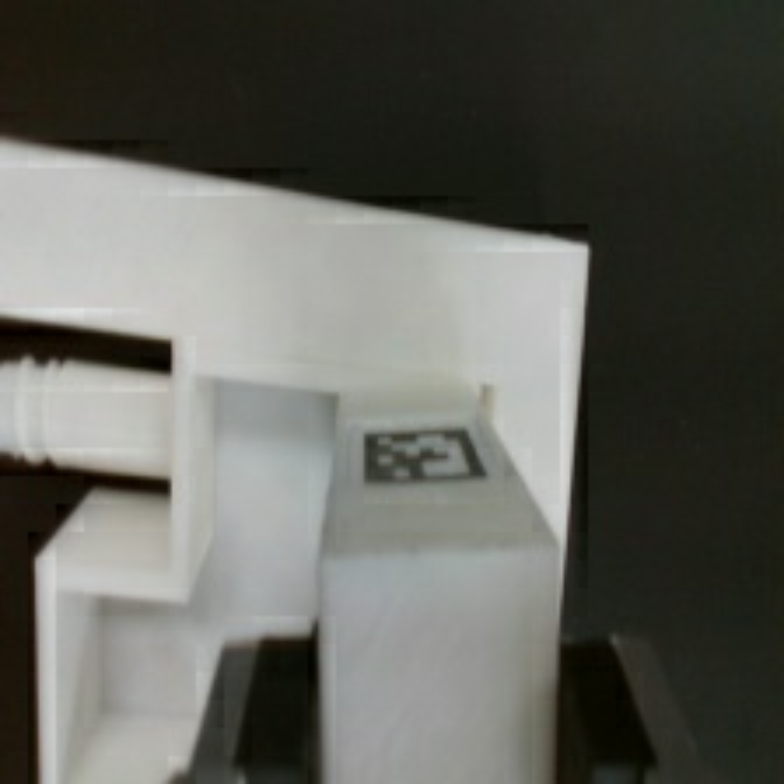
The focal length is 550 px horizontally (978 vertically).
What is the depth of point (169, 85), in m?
0.143
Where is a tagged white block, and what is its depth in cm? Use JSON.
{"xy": [439, 561], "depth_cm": 6.6}
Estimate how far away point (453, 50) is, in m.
0.147
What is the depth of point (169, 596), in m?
0.130
